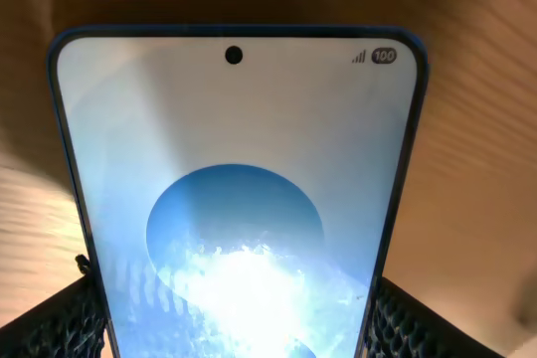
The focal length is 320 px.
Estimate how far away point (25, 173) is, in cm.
8.6
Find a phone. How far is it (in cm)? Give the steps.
Location: (238, 125)
Opposite edges: (75, 191), (400, 191)
Size in the image = 400 - 75 = 325 px
Real size ≈ 7.5 cm
Depth = focal length · real size / size in the image = 320 · 7.5 / 325 = 7.4 cm
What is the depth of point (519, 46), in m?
0.102
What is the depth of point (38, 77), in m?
0.073
